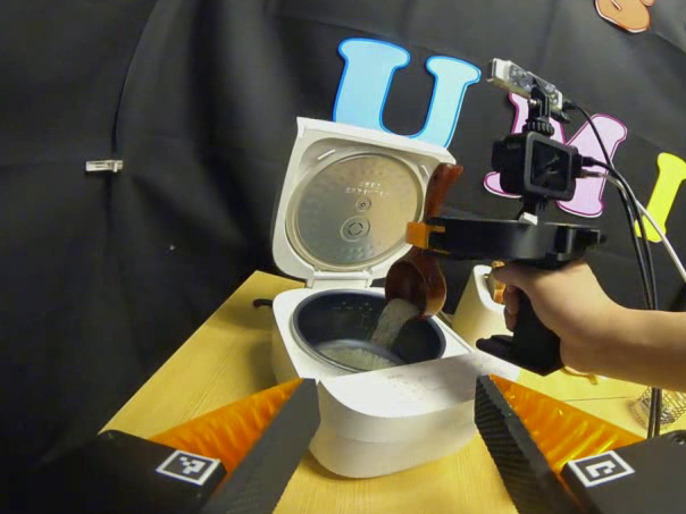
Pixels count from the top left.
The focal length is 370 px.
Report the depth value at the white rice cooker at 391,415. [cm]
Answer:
28.7 cm
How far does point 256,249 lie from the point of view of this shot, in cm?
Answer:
85.1 cm
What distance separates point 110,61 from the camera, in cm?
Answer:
59.0 cm
